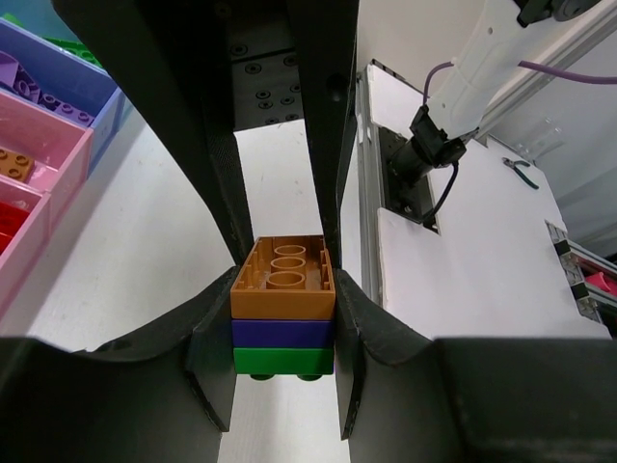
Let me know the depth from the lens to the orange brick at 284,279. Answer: 134mm.
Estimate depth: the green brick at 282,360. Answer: 119mm.
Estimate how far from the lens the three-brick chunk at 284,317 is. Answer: 116mm.
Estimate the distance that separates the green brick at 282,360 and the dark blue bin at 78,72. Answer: 372mm.
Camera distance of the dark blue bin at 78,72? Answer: 359mm.
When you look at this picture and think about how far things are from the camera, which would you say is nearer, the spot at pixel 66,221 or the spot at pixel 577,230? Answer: The spot at pixel 66,221.
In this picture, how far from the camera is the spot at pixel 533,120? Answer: 965mm.
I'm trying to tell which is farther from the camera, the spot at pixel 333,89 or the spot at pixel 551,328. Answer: The spot at pixel 551,328.
